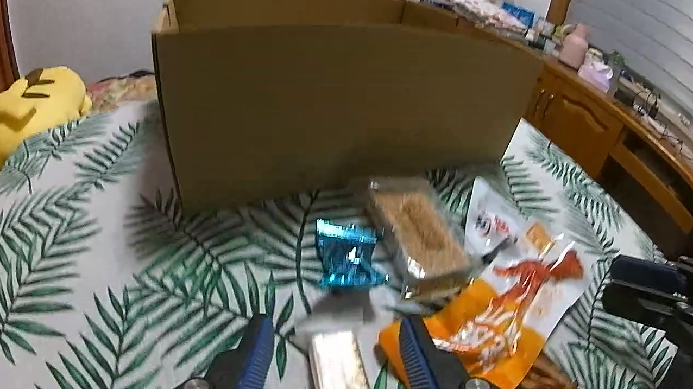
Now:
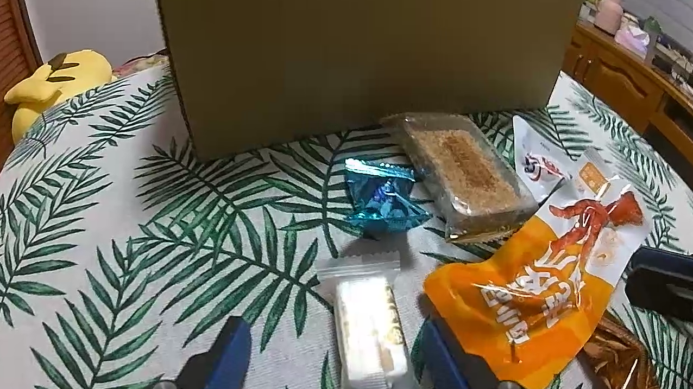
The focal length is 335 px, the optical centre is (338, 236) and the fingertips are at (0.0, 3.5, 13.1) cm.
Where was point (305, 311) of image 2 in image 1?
[285, 358]
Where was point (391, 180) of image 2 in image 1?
[356, 246]
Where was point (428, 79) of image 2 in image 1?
[392, 144]
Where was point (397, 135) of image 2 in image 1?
[362, 197]
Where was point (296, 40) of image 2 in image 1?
[277, 114]
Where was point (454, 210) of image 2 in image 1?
[409, 271]
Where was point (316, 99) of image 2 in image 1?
[291, 163]
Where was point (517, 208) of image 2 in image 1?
[465, 269]
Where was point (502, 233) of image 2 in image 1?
[450, 290]
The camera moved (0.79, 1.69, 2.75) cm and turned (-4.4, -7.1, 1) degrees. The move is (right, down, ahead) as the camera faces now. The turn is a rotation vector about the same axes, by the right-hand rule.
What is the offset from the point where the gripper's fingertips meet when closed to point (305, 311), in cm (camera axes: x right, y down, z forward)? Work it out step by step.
Match in image 1: (285, 358)
Lens distortion: too large to triangulate
Depth by eye ~ 13.2 cm
Right of the camera = (x - centre x) * depth / focal length = (305 - 338) * 13.2 / 335 = -1.3 cm
Down from the camera = (y - centre y) * depth / focal length = (311 - 236) * 13.2 / 335 = 3.0 cm
Offset = (right, down, depth) - fingertips = (-1.3, 3.0, 13.2) - (0.0, 3.5, 13.1) = (-1.3, -0.5, 0.1) cm
Between the fingers? yes
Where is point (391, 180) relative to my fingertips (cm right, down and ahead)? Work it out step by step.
Match in image 1: (356, 246)
Lens distortion: small
Corrected for the turn = (356, 246) rotated by (4.4, 7.1, -1) degrees = (398, 219)
Shift in y = 219 - 180 = 39 px
Pixels from centre = 219 - 236 = -17 px
Depth = (focal length * move down - pixels from centre * move ahead) / shift = (335 * 1.69 - (-17) * 2.75) / 39 = (566.15 - (-46.75)) / 39 = 612.9 / 39 = 15.7 cm
Right of the camera = (x - centre x) * depth / focal length = (391 - 338) * 15.7 / 335 = 2.5 cm
Down from the camera = (y - centre y) * depth / focal length = (180 - 236) * 15.7 / 335 = -2.6 cm
Offset = (right, down, depth) - fingertips = (2.5, -2.6, 15.7) - (0.0, 3.5, 13.1) = (2.5, -6.1, 2.6) cm
Between the fingers? no
